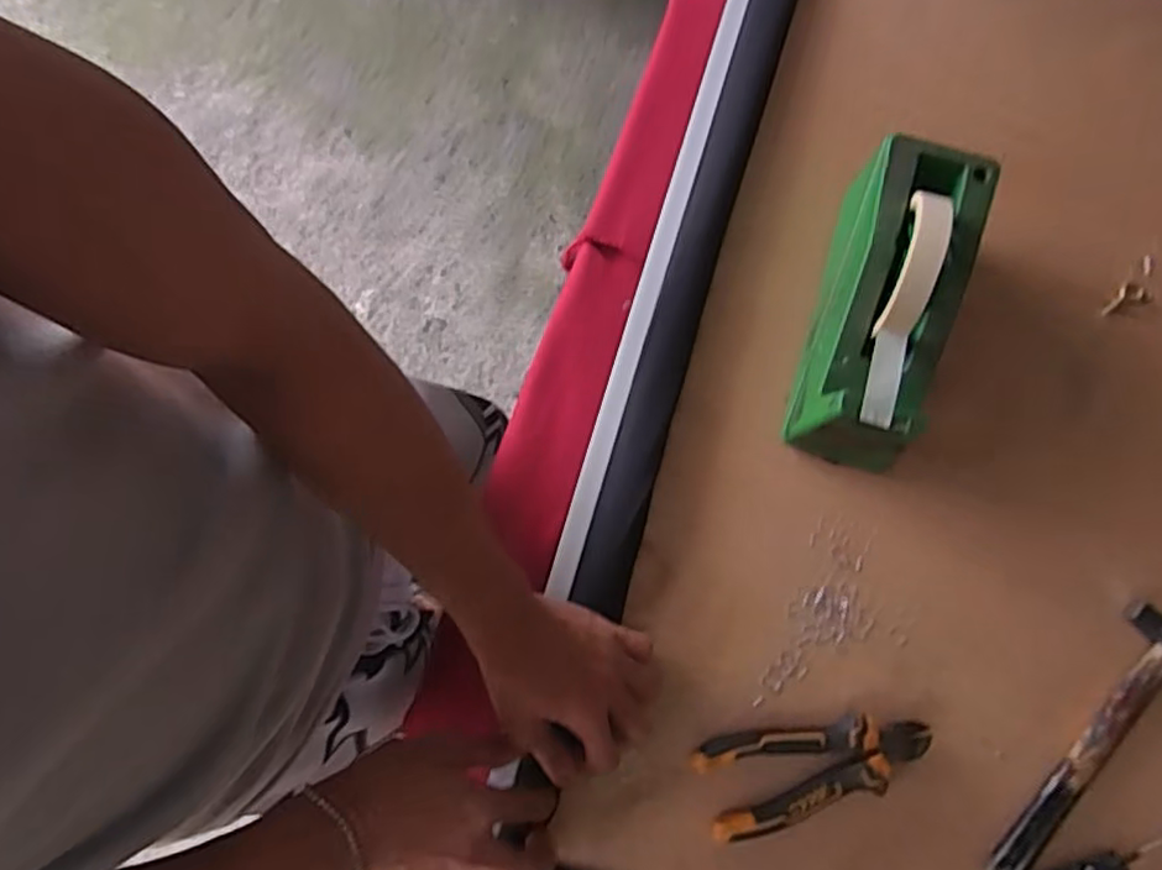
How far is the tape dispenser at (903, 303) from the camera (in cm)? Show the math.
Edge pixels: (933, 142), (843, 465)
Actual size parallel to the image plane ≈ 22.1 cm
Size in the image = √((933 − 843)² + (465 − 142)²) = 335 px
Focal length ≈ 750 px
Depth = focal length × actual size ÷ size in the image = 750 × 22.1 ÷ 335 = 49.5 cm
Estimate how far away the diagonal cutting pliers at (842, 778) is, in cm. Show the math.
Edge pixels: (700, 771), (905, 719)
Actual size parallel to the image plane ≈ 13.7 cm
Size in the image = √((905 − 700)² + (771 − 719)²) = 211 px
Depth = focal length × actual size ÷ size in the image = 750 × 13.7 ÷ 211 = 48.7 cm
